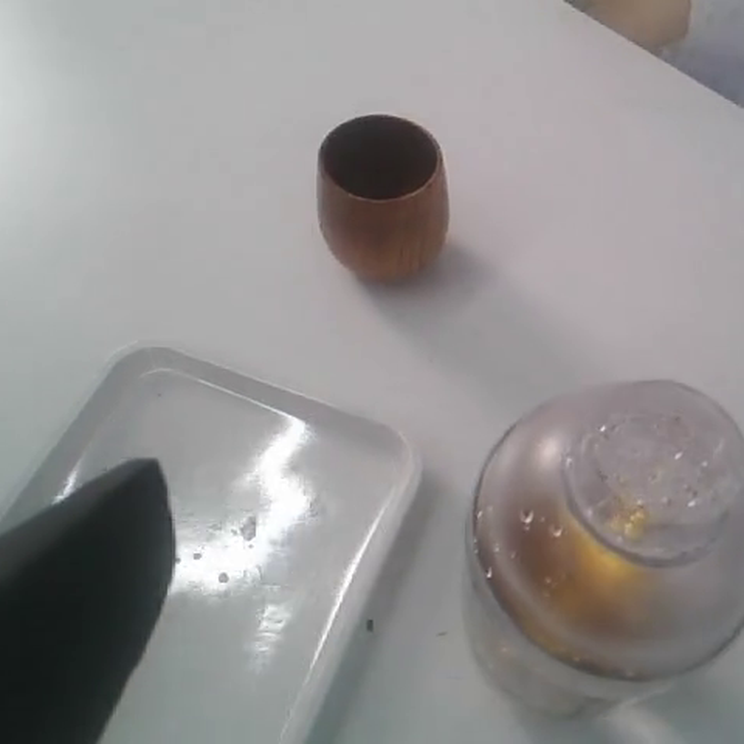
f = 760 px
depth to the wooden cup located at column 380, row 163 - 43 cm
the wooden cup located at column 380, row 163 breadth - 7 cm
